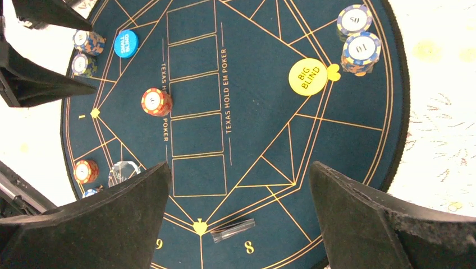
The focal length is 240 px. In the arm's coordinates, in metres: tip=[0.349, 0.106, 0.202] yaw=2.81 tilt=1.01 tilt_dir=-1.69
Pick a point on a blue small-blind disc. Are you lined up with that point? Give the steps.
Blue small-blind disc: at (126, 42)
Where the gripper would land if it went straight down: (285, 164)
Error right in the picture ~ -0.274 m
Error up in the picture ~ 0.216 m
Picture right, in the arm's axes = (cos(yaw), sin(yaw)) = (cos(2.81), sin(2.81)) = (-0.946, 0.326)
Picture up, in the arm's axes = (-sin(yaw), cos(yaw)) = (-0.326, -0.946)
Move = error right * picture right + error up * picture up = -0.274 * (-0.946, 0.326) + 0.216 * (-0.326, -0.946) = (0.189, -0.294) m
Target = tip + move = (0.349, 0.106) + (0.189, -0.294) = (0.538, -0.188) m
Length of the move = sqrt(0.189**2 + (-0.294)**2) = 0.350 m
Lined up (within 0.02 m)? 0.350 >= 0.02, so no
